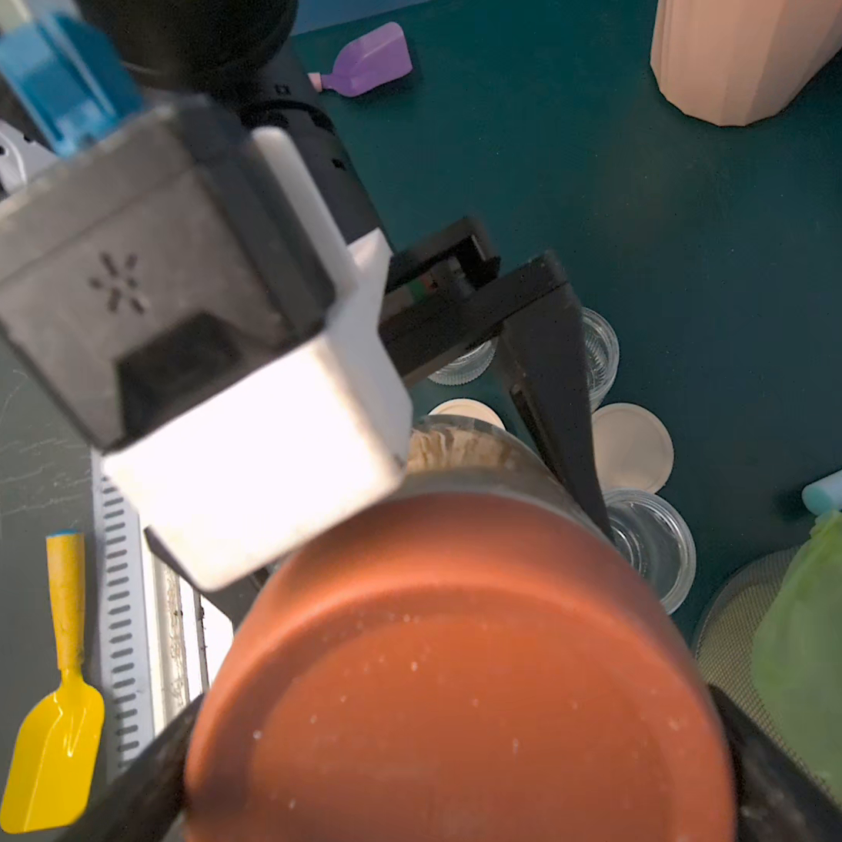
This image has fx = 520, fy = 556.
Give me the in-plane correction for aiming the gripper at the rust-red lid seen at 459,717.
=> 2mm to the right and 23mm up
What depth does the camera see the rust-red lid seen at 459,717 at?
=> 71mm
